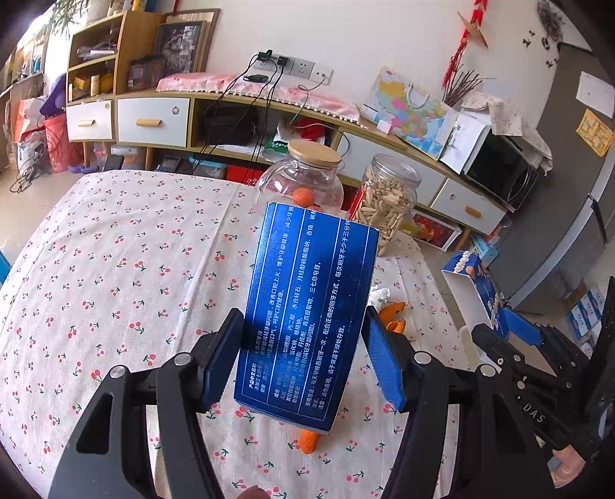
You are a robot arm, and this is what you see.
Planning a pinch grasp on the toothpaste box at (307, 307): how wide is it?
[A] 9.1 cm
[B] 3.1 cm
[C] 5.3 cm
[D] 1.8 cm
[C]
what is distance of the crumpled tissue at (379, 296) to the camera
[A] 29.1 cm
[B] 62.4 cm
[A]
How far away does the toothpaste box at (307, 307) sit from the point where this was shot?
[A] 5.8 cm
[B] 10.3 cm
[B]
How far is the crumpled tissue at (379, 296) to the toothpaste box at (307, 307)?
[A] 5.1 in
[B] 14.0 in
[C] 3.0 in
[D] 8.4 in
[D]
